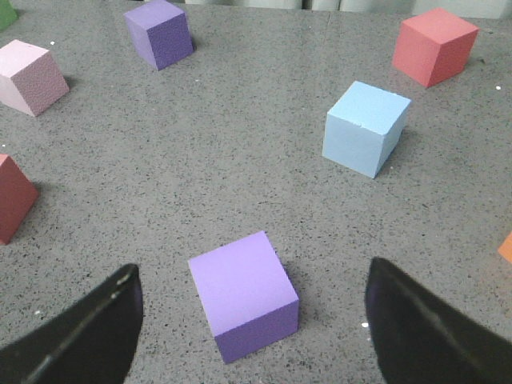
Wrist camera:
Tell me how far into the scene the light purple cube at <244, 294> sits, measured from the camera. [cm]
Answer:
26.7cm
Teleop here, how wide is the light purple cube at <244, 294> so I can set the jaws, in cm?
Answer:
6.1cm
